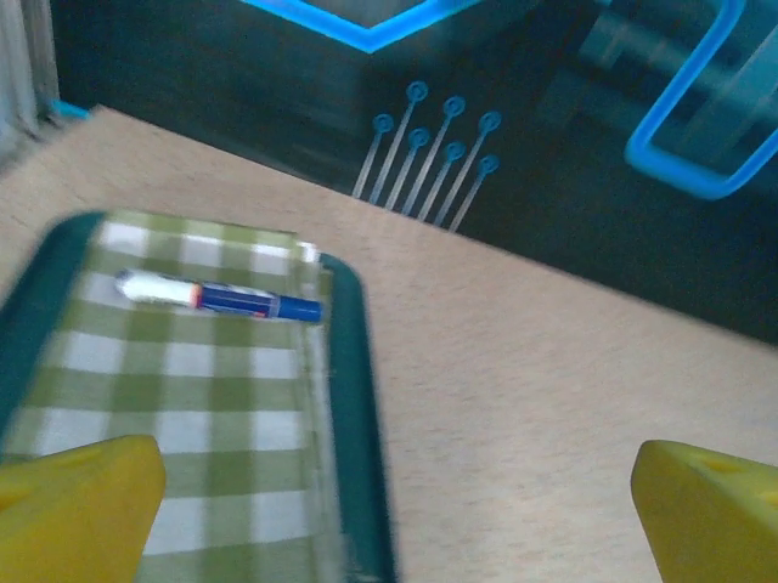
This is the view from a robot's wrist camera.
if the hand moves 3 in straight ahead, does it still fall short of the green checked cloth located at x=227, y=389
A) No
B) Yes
B
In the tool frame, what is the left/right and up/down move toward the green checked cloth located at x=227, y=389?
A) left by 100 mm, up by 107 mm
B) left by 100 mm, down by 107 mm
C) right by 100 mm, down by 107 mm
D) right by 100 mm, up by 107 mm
B
